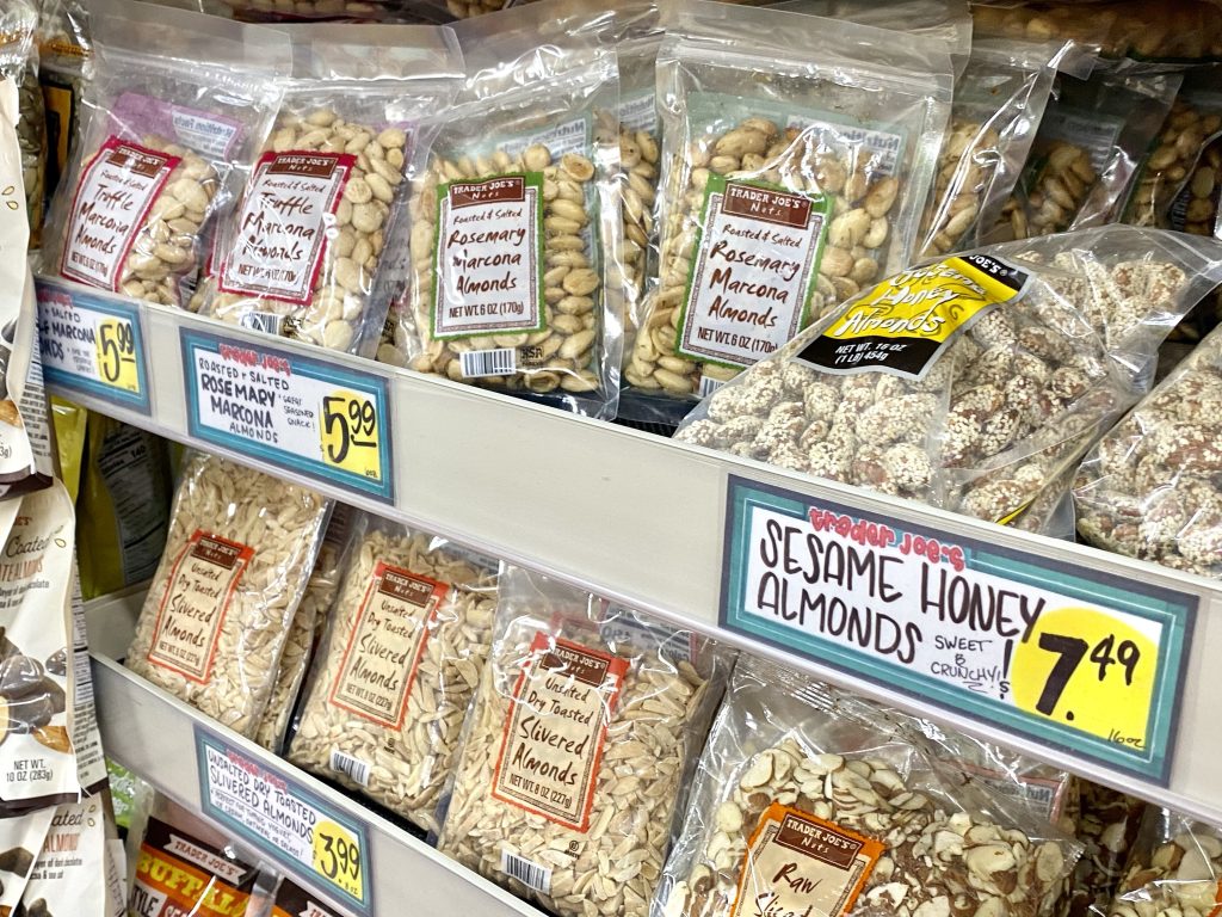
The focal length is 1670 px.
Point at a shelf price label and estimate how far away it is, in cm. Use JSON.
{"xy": [963, 625], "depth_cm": 59.8}
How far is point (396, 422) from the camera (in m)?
0.775
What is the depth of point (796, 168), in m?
0.827
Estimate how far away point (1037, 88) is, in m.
0.819
